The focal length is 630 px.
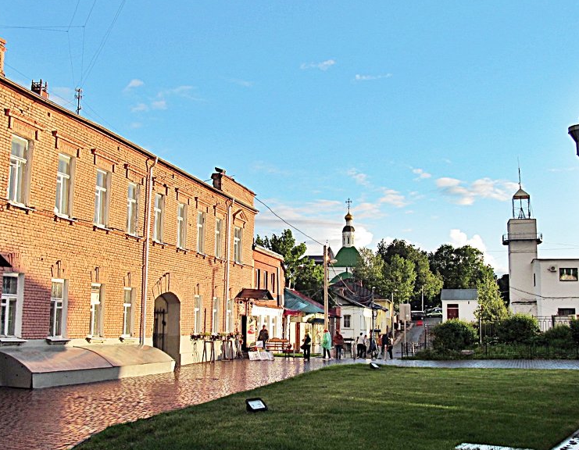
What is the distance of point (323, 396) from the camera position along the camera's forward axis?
14.4m

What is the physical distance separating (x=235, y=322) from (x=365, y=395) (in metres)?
19.2

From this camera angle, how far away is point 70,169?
20689mm

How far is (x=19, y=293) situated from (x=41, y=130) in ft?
16.1

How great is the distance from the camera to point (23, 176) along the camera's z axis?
60.6 ft

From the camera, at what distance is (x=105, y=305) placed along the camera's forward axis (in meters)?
21.8

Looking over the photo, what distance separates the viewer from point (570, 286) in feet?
173

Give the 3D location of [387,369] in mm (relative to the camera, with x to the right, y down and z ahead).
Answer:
(3822, 5680, 24708)

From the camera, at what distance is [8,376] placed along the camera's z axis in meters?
16.0

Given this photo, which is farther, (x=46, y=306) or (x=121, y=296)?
(x=121, y=296)

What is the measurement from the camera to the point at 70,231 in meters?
20.0

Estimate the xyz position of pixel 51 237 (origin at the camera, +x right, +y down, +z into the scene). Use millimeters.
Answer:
(-7163, 394, 19035)

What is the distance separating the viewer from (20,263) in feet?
57.8

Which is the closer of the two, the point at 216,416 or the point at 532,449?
the point at 532,449

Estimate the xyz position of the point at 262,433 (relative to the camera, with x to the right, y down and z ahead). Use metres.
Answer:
(-0.40, 3.11, 9.37)

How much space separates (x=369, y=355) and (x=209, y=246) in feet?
43.8

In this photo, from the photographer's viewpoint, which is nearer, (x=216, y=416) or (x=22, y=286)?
(x=216, y=416)

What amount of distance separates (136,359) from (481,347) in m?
20.3

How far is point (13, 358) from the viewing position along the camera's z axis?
52.8 feet

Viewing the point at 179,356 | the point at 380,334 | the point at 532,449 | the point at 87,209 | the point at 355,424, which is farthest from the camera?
the point at 380,334

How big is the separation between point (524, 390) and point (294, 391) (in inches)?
226

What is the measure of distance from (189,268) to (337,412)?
17.6m

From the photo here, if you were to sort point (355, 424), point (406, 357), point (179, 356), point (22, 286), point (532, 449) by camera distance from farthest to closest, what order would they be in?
point (406, 357) → point (179, 356) → point (22, 286) → point (355, 424) → point (532, 449)
